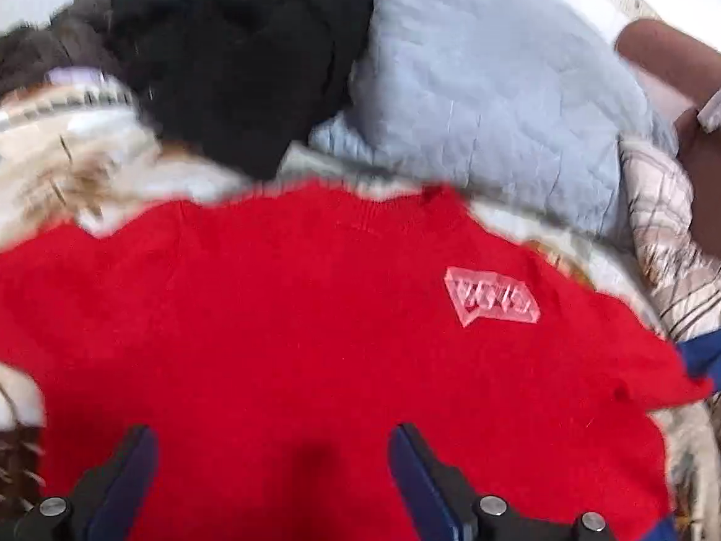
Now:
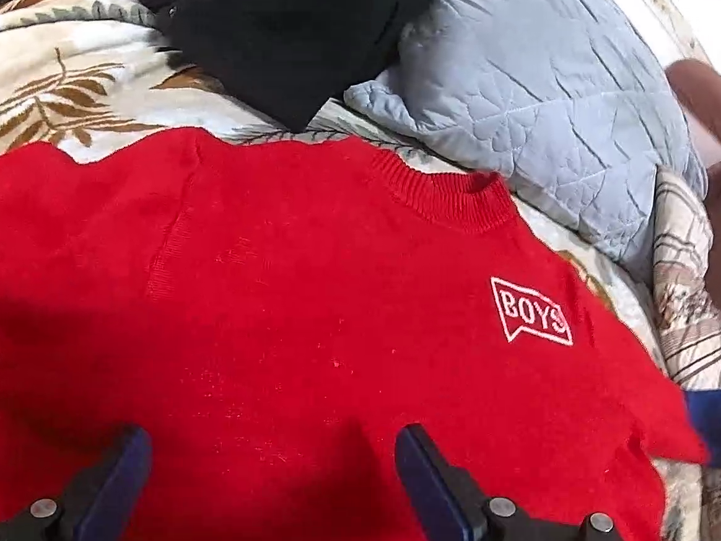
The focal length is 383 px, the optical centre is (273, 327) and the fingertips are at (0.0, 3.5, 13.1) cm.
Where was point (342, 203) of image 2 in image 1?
[307, 238]
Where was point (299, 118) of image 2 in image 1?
[268, 172]
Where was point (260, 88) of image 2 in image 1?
[232, 150]
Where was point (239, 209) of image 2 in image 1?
[218, 255]
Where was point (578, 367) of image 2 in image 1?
[548, 339]
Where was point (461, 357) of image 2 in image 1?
[427, 348]
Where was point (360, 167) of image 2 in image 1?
[319, 206]
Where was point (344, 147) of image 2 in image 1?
[303, 193]
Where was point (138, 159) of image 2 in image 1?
[140, 229]
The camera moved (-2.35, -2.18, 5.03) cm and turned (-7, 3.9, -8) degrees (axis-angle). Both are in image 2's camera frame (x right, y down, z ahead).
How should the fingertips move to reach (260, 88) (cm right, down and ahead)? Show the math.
Same point in image 1: (232, 150)
Lens distortion: noticeable, but triangulation still works here
With the camera's turn undone = (232, 150) rotated by (7, -3.9, 8) degrees = (232, 82)
Parallax in x = 232 - 260 = -28 px
Pixels from centre = 232 - 273 = -41 px
Depth = (focal length * move right - pixels from centre * move ahead) / parallax = (383 * (-2.35) - (-41) * 5.03) / (-28) = (-900.05 - (-206.23)) / (-28) = -693.82 / (-28) = 24.8 cm
Right of the camera: about -1.0 cm
Down from the camera: about -18.0 cm
From the fingertips = (right, down, depth) - fingertips = (-1.0, -18.0, 24.8) - (0.0, 3.5, 13.1) = (-1.0, -21.5, 11.7) cm
Between the fingers? no
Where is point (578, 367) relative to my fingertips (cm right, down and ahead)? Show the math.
Same point in image 1: (548, 339)
Lens distortion: too large to triangulate
Depth by eye: about 20.8 cm
Right of the camera: about 21.8 cm
Down from the camera: about 2.9 cm
From the fingertips = (right, down, depth) - fingertips = (21.8, 2.9, 20.8) - (0.0, 3.5, 13.1) = (21.8, -0.6, 7.7) cm
Between the fingers? no
